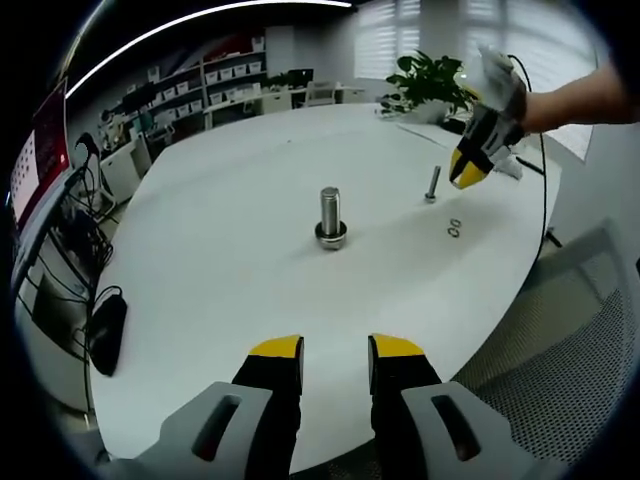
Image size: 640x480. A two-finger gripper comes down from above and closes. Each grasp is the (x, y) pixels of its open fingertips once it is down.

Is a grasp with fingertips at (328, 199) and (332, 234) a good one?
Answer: Yes

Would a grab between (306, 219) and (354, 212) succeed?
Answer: Yes

